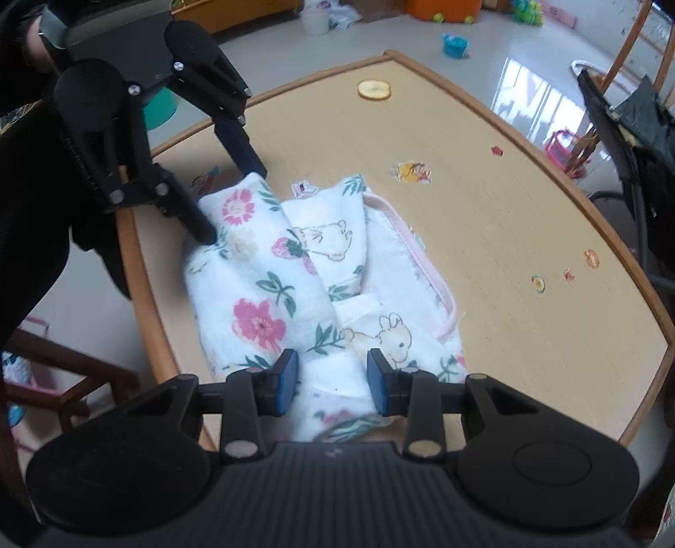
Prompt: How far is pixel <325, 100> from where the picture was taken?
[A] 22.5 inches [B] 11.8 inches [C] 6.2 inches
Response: B

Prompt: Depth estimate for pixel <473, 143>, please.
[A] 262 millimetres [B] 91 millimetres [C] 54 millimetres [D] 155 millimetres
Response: A

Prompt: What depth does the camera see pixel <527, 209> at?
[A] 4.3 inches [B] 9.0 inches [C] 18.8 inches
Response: B

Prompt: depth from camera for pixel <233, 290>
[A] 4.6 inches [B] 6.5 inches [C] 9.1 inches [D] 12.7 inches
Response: B

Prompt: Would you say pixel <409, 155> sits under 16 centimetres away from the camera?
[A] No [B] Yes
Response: A

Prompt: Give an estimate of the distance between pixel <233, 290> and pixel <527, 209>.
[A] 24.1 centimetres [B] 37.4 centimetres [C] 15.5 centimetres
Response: A

